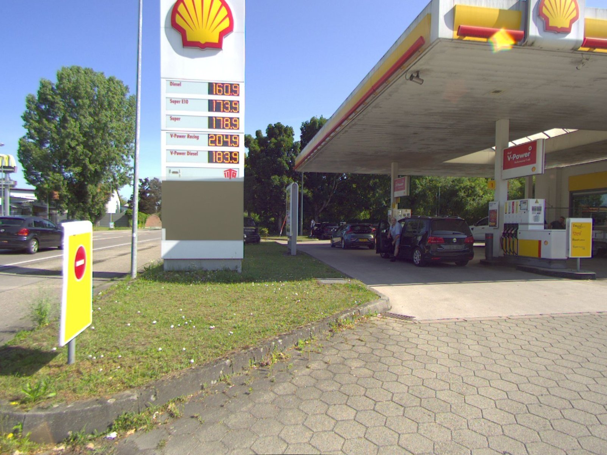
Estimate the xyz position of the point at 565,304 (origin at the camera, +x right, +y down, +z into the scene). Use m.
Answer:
(4.20, 1.19, 6.10)

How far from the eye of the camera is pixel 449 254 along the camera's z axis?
40.0 ft

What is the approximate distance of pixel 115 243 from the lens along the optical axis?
61.3 feet

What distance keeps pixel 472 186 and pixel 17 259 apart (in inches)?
1286

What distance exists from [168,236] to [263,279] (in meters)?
3.17

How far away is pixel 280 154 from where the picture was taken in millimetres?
37802

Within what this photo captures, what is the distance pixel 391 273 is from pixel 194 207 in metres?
5.13

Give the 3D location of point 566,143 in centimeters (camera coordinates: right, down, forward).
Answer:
(1240, -379, 1798)

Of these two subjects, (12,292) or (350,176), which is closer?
(12,292)

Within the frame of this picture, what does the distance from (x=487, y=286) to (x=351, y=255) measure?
6171 mm

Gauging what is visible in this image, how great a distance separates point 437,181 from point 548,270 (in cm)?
2780

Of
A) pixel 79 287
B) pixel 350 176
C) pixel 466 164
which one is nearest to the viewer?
pixel 79 287

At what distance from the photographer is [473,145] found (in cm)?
1851

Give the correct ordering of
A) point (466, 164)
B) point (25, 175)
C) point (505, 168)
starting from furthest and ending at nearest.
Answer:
point (25, 175) → point (466, 164) → point (505, 168)

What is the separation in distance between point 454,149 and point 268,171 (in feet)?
72.4

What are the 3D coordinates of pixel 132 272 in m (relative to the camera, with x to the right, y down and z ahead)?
(-3.61, 0.92, 7.77)

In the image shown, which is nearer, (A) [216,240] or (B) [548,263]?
(A) [216,240]

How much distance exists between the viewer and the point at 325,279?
759cm

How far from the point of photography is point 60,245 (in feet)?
9.81

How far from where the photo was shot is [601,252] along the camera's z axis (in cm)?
1451

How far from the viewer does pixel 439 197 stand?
3499 centimetres

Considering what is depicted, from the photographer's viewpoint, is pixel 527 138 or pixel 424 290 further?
pixel 527 138

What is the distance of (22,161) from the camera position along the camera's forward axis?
56.7 m
